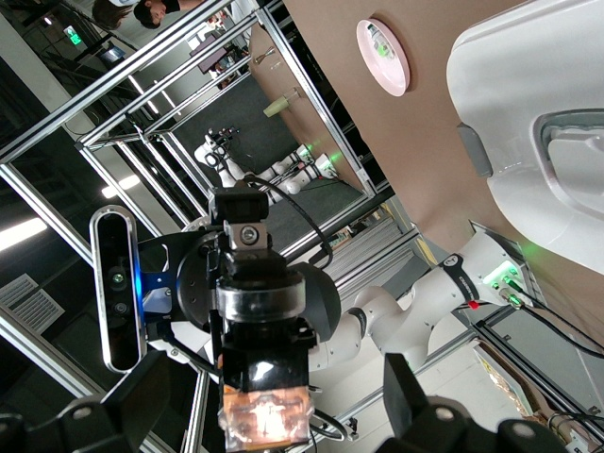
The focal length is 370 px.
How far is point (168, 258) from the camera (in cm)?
32.2
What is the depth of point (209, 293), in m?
0.33
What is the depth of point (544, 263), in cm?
75.4
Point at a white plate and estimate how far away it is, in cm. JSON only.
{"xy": [384, 57], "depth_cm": 81.1}
